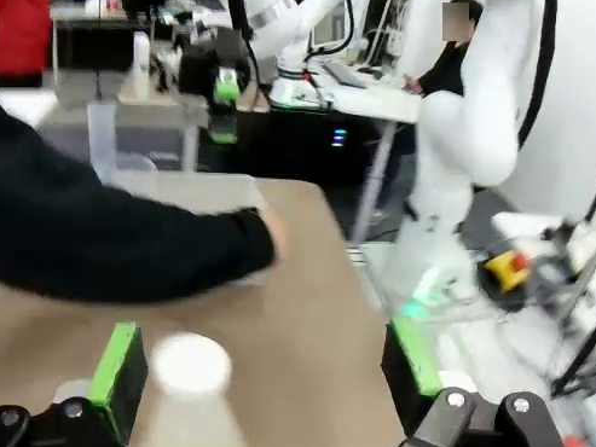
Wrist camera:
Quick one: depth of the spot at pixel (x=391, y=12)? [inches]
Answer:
That's 179.5 in.
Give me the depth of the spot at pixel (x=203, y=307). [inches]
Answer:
It's about 22.7 in away.
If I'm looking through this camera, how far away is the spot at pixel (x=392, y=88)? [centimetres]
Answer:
About 230.4 cm.
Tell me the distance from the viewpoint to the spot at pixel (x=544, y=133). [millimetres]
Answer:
Estimated at 2707 mm.
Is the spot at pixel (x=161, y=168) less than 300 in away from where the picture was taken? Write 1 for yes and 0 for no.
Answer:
1
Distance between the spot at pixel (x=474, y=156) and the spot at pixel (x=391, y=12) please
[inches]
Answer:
My estimate is 181.1 in.
